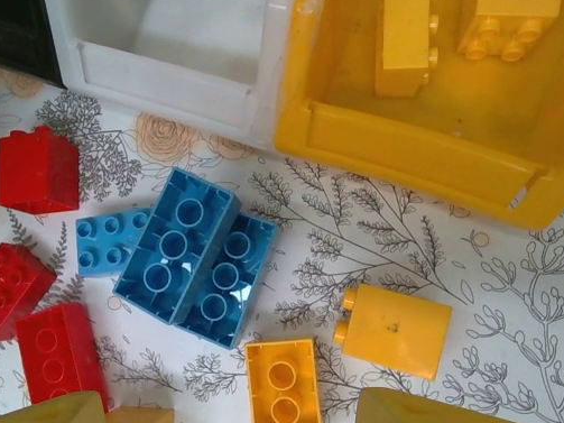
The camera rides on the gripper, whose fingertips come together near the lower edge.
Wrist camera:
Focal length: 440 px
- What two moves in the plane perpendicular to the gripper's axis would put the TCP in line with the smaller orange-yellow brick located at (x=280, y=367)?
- right 2.5 cm, then down 6.6 cm
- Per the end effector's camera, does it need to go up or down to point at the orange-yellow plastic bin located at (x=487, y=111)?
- up
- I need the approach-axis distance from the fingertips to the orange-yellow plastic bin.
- approx. 14.9 cm
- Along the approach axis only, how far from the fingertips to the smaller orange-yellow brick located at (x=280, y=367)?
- approx. 9.0 cm
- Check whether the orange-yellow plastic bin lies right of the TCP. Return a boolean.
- true
